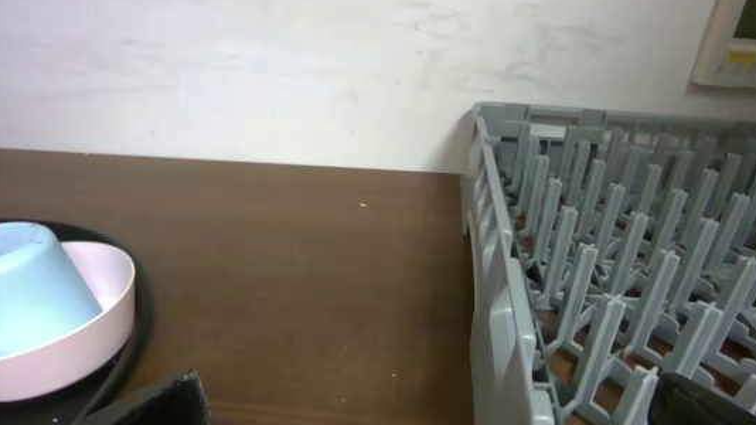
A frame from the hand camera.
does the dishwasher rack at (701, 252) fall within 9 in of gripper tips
no
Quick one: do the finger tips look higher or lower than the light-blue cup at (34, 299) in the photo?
lower
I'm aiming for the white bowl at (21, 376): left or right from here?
left
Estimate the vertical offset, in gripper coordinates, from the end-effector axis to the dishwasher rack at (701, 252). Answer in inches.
3.9 in down
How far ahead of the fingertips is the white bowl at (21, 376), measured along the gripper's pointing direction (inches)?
approx. 5.0 in
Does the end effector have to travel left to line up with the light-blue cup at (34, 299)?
yes
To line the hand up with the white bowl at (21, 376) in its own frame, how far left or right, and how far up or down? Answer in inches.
9.0 in left, 4.5 in down
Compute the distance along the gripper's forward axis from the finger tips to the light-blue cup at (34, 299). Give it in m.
approx. 0.149 m
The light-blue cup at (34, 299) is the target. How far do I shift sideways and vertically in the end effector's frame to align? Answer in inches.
8.9 in left, 3.1 in down
